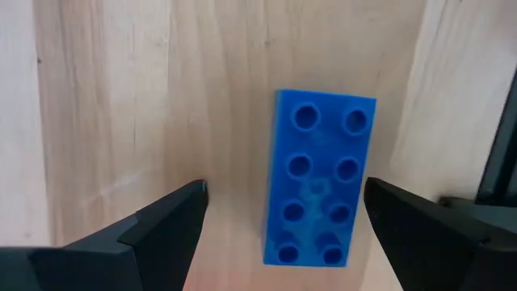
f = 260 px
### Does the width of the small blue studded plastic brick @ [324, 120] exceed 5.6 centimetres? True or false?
False.

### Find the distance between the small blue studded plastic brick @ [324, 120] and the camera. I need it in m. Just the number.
0.084

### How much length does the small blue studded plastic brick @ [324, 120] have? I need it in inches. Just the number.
2.4

